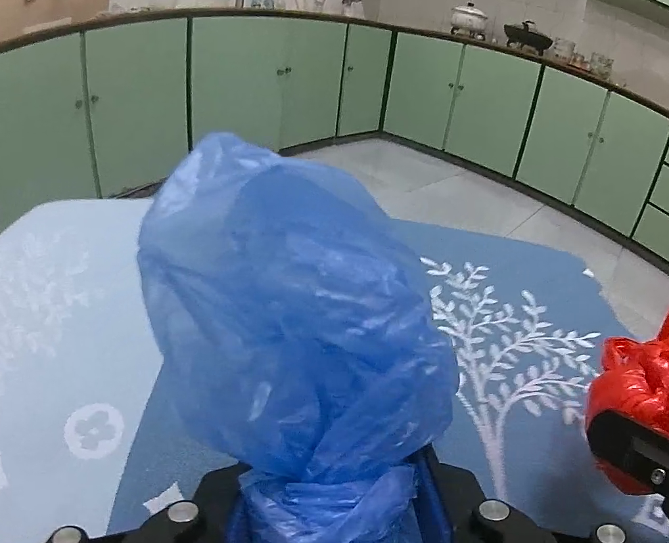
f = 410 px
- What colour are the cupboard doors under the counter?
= Light green
- how far away is pixel column 187, row 533 from the camera in this shot
[cm] Just the number.
= 6.1
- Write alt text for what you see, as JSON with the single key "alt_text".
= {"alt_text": "A gripper in front of a table with a tree-patterned cloth, with crumpled plastic in view and a kitchen with a long curved counter behind."}
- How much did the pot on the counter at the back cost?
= I can't tell what the pot cost from a photo.
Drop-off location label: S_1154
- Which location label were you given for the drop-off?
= The drop-off location label is S_1154.
